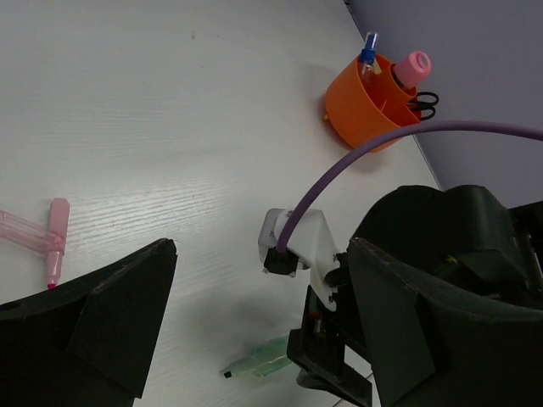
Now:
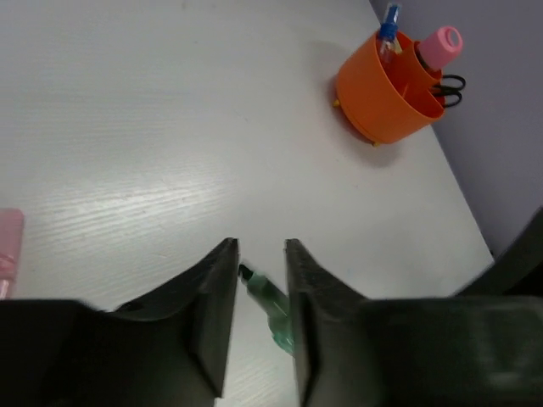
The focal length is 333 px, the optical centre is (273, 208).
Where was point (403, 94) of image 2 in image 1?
[382, 109]
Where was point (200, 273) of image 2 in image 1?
on the gripper
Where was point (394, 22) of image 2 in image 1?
[372, 48]
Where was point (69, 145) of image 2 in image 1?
[102, 151]
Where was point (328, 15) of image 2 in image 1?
[319, 42]
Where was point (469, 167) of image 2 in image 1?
[452, 175]
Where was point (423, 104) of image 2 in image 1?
[402, 118]
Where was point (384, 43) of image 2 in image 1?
[365, 66]
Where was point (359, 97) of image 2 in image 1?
[344, 112]
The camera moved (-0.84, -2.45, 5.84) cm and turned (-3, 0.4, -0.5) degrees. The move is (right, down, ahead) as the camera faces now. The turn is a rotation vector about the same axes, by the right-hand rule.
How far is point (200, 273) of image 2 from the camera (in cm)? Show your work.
In image 1: it moves with the camera, so can't triangulate
Depth by eye ≈ 10.0 cm
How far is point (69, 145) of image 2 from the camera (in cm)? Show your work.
In image 1: (102, 151)
Lens distortion: small
Without the rotation = (102, 151) rotated by (3, -0.4, 0.5) degrees = (98, 131)
Parallax in x = 98 - 69 = 29 px
Pixels from centre = 98 - 273 = -175 px
Depth = (focal length × move right - pixels from centre × move ahead) / parallax = (333 × (-0.84) - (-175) × 5.84) / 29 = (-279.72 - (-1022)) / 29 = 742.28 / 29 = 25.6 cm
